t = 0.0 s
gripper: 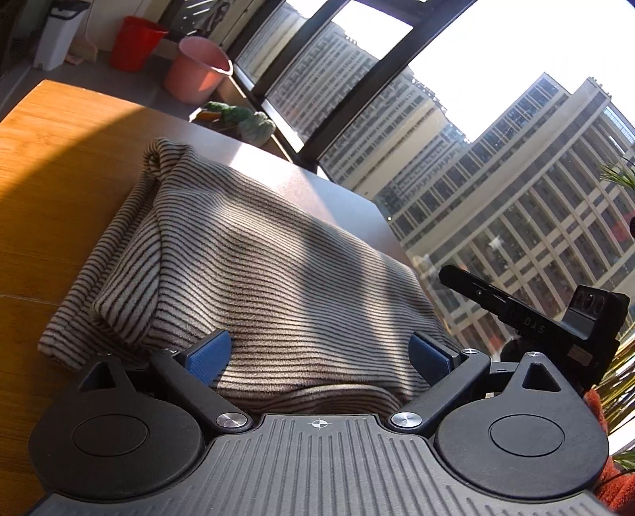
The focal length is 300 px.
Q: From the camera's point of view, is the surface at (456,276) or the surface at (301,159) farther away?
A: The surface at (301,159)
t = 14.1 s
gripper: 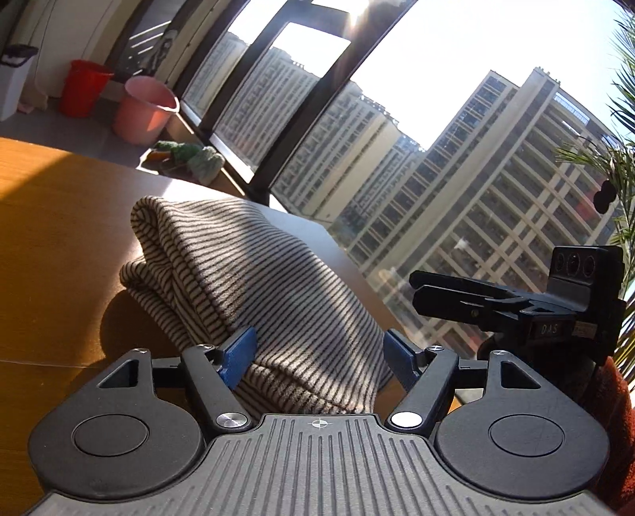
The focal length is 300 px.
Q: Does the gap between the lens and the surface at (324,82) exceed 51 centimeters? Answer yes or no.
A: Yes
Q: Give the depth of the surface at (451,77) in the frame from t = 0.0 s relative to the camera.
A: 97.4 centimeters
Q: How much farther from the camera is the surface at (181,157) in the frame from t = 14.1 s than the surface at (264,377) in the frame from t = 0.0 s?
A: 126.6 centimeters
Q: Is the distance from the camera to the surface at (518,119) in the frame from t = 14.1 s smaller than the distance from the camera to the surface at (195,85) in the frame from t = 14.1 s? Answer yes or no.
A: Yes
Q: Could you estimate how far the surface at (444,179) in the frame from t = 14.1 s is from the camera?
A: 100.4 centimeters
